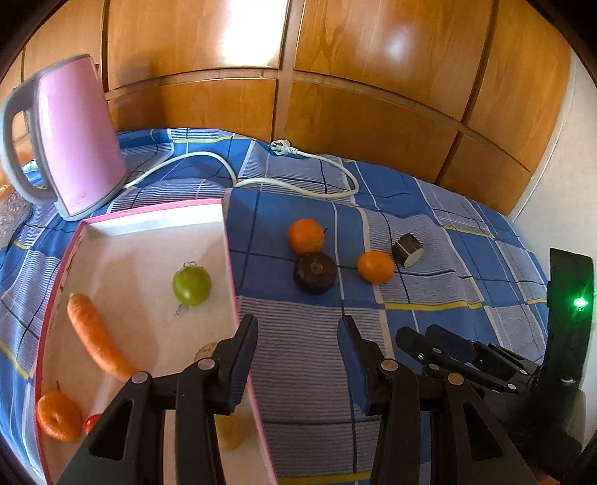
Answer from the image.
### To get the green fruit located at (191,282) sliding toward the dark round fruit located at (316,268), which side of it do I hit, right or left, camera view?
Left

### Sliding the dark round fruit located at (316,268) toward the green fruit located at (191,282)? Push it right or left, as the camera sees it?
Left

